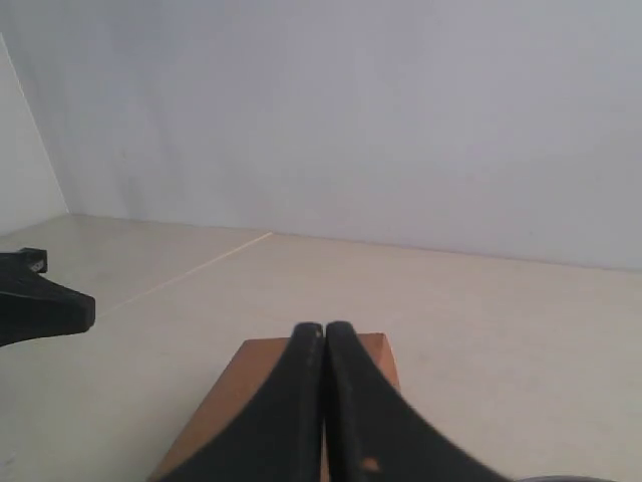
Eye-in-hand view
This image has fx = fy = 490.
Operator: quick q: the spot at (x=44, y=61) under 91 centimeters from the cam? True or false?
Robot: false
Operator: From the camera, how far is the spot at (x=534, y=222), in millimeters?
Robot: That's 698 millimeters.
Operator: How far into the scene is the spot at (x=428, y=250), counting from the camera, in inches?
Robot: I'd estimate 32.5 inches.
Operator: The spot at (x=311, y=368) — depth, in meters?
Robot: Around 0.093 meters.
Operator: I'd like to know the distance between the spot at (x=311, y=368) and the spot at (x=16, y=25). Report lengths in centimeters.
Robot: I'd say 144.5 centimeters.
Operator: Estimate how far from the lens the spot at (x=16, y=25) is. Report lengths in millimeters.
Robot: It's roughly 1224 millimeters from the lens.
